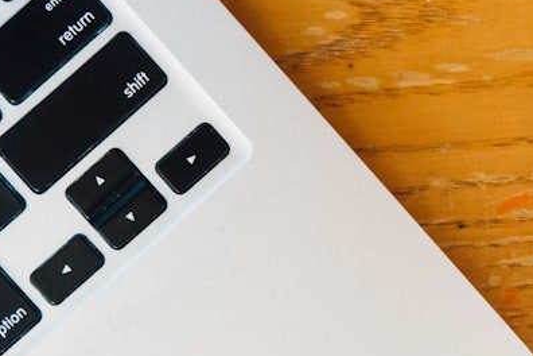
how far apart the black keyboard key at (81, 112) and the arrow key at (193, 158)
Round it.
Approximately 1 inch.
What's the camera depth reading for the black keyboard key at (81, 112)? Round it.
About 12 inches.
